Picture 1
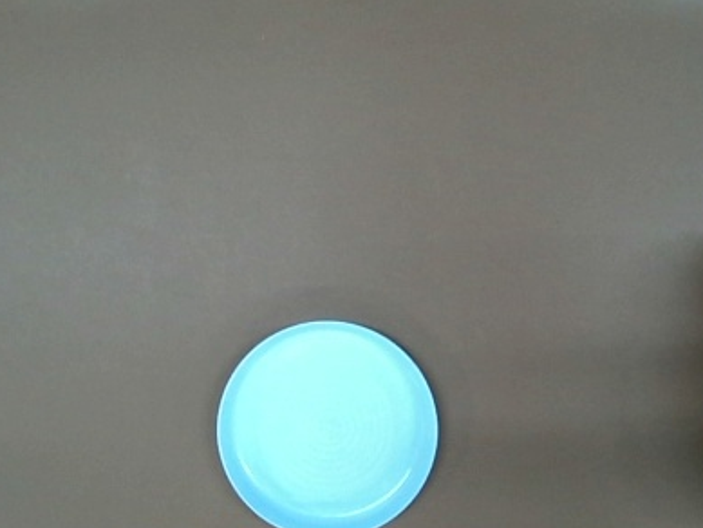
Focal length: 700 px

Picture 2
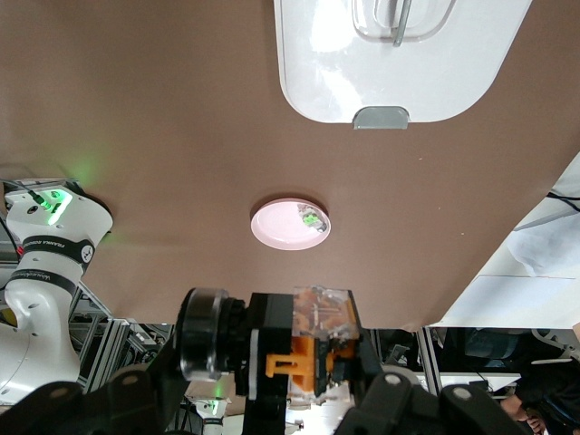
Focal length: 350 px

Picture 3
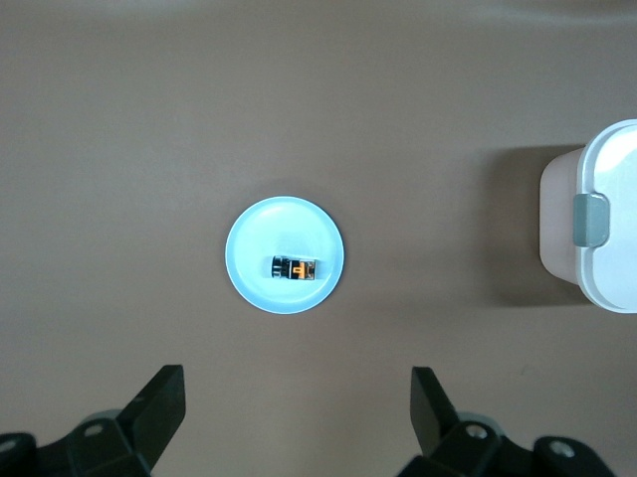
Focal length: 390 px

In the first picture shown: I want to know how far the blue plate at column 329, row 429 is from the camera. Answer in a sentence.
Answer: The camera is separated from the blue plate at column 329, row 429 by 59.5 cm.
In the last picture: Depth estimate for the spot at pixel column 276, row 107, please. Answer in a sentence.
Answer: The distance between the lens and the spot at pixel column 276, row 107 is 60.4 cm.
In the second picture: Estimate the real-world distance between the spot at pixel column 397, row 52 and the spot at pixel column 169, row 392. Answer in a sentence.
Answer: The distance of the spot at pixel column 397, row 52 from the spot at pixel column 169, row 392 is about 36.4 cm.
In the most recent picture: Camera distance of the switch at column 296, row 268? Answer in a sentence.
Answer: Looking through the camera, the switch at column 296, row 268 is about 58.9 cm away.
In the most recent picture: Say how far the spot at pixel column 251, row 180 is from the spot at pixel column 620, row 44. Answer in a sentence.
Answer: As the crow flies, the spot at pixel column 251, row 180 to the spot at pixel column 620, row 44 is 61.3 cm.
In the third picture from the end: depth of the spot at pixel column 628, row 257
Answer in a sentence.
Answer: The spot at pixel column 628, row 257 sits 59.4 cm from the camera.
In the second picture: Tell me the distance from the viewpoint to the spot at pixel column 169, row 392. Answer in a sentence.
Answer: The camera is separated from the spot at pixel column 169, row 392 by 12.5 cm.
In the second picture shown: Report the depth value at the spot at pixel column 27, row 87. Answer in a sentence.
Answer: The spot at pixel column 27, row 87 lies at roughly 55.9 cm from the camera.
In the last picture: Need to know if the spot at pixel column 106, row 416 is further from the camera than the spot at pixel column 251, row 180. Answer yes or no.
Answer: no
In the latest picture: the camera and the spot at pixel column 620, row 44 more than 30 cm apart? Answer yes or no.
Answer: yes
